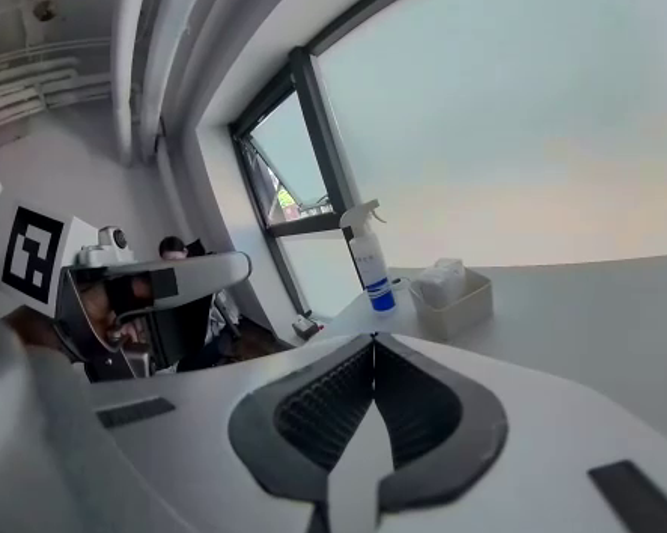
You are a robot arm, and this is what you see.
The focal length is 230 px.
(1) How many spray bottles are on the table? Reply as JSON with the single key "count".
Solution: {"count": 1}
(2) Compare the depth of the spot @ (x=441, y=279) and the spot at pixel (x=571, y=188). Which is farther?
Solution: The spot at pixel (x=571, y=188), it's more distant.
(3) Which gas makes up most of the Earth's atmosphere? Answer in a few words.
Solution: Nitrogen
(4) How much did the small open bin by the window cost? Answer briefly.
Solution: Can't tell from the photo
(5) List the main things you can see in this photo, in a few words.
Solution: Gripper, table, spray bottle, small bin, window, pipes, black-and-white marker, person
